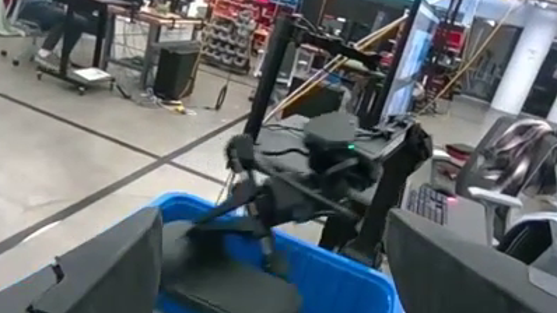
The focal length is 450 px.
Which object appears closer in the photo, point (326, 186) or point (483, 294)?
point (483, 294)

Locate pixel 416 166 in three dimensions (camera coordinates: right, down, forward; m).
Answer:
(0.250, 0.019, 0.858)

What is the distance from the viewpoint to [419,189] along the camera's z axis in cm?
161.1

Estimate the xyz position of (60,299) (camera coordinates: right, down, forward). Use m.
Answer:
(-0.030, 0.020, 0.060)

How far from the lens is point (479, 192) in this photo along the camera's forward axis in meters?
2.337

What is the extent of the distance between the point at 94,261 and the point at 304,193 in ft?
1.556

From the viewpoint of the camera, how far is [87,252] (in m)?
0.076

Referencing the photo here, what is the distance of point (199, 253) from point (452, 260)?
1.676 ft

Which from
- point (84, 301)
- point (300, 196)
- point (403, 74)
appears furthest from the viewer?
point (403, 74)

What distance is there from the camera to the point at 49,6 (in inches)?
161.26

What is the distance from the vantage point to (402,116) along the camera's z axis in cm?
81.9

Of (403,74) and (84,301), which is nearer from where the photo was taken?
(84,301)

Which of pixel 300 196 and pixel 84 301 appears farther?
pixel 300 196

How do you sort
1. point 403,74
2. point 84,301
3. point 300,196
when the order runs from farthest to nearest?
point 403,74, point 300,196, point 84,301

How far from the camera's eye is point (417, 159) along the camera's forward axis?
0.848 metres

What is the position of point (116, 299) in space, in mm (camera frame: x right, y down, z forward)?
(-27, 24, 74)

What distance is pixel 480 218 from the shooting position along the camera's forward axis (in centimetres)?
157.4

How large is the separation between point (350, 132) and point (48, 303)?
520mm

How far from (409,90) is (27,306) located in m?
1.479

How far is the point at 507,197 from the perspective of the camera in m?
2.348

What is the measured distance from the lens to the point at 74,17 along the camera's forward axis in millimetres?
4177

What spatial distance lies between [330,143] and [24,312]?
0.504 m
